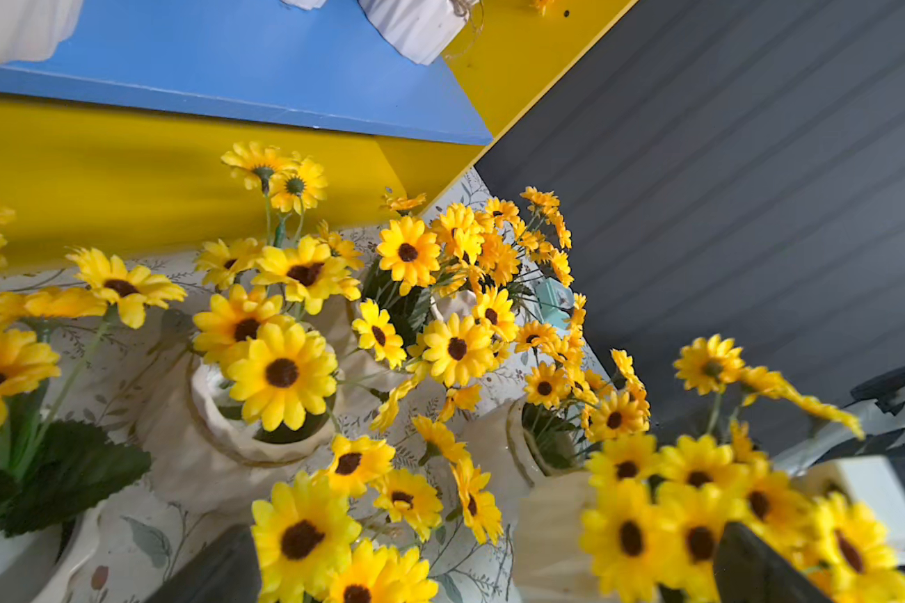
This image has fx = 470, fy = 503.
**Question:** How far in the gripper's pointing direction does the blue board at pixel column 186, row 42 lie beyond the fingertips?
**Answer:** about 20.9 centimeters

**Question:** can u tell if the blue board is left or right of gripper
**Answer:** left

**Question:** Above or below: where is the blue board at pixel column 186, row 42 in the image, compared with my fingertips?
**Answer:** above

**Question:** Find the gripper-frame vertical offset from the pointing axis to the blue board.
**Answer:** 8.2 centimeters up

